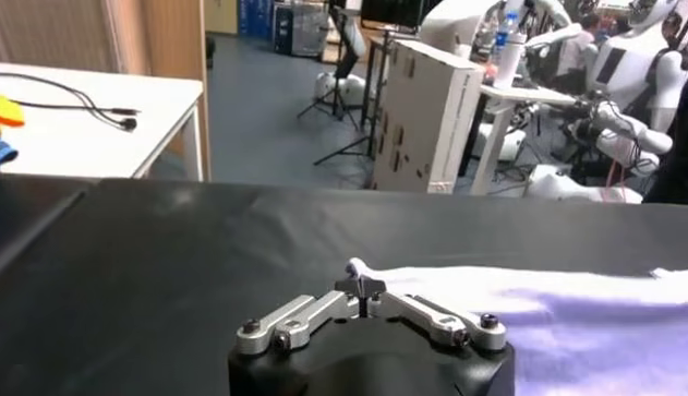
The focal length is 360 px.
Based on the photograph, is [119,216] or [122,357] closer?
[122,357]

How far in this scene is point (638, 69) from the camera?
5.441 feet

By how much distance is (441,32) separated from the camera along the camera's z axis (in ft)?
7.83

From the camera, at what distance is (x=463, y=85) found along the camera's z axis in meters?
1.18

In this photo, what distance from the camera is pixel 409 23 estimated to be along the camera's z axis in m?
1.93

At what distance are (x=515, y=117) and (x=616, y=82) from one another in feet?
1.75

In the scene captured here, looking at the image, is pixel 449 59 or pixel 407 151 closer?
pixel 449 59

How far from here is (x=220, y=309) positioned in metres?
0.32

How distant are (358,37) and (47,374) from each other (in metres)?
3.45

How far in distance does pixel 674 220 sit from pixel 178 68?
80.68 inches

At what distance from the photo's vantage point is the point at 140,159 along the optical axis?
57.9 cm

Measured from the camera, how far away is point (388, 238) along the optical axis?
443mm

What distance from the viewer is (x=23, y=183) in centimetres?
45.0

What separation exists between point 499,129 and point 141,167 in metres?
1.36

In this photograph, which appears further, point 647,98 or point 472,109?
point 647,98

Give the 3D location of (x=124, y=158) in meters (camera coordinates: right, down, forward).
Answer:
(-0.342, -0.061, 0.556)

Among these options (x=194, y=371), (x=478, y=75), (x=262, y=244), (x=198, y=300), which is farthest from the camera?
(x=478, y=75)

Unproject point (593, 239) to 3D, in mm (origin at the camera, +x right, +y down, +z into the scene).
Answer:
(352, 58, 497)

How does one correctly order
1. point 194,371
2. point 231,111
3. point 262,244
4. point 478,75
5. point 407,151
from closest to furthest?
point 194,371 → point 262,244 → point 478,75 → point 407,151 → point 231,111

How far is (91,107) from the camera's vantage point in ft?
2.29

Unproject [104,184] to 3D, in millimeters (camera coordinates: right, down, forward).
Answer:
(-316, -17, 469)

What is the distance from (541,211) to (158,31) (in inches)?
78.44

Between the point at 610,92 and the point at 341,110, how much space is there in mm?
2318
